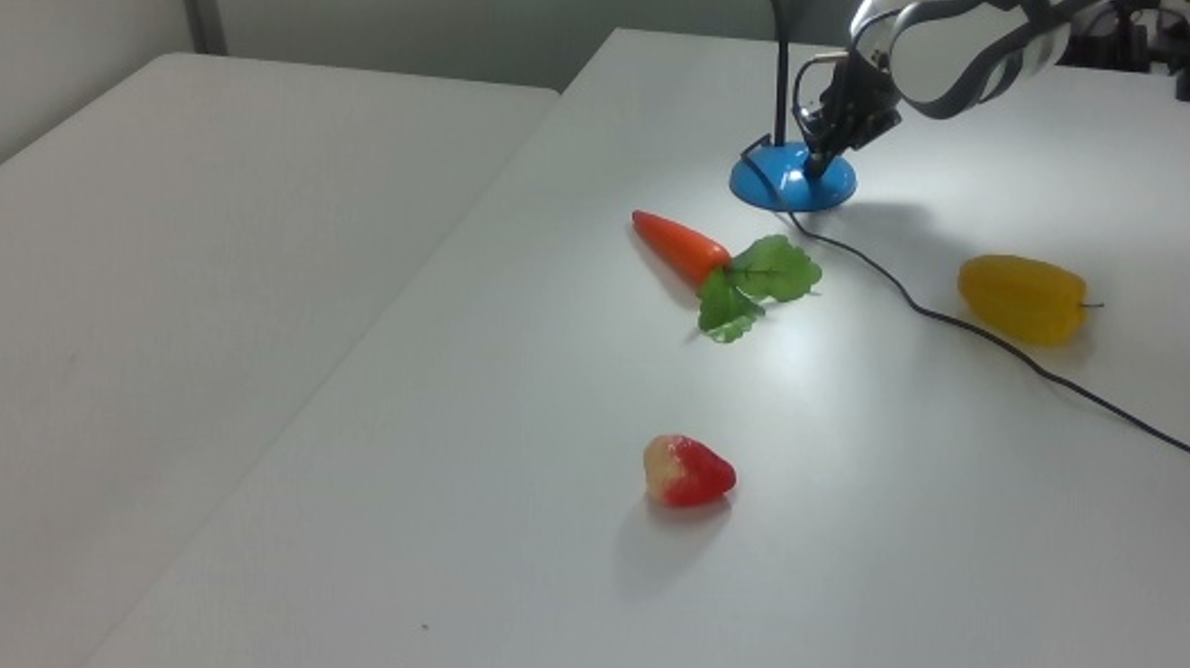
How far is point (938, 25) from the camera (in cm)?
113.0
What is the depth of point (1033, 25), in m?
1.079
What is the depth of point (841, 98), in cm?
135.1
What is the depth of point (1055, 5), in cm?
106.0
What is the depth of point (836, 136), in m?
1.400
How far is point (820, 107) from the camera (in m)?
1.373
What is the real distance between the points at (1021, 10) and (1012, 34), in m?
0.021
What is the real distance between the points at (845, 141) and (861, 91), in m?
0.093
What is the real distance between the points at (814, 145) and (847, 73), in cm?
9.7
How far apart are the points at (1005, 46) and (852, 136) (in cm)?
31.8
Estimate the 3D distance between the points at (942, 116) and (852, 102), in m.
0.181
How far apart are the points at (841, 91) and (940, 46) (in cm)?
22.2
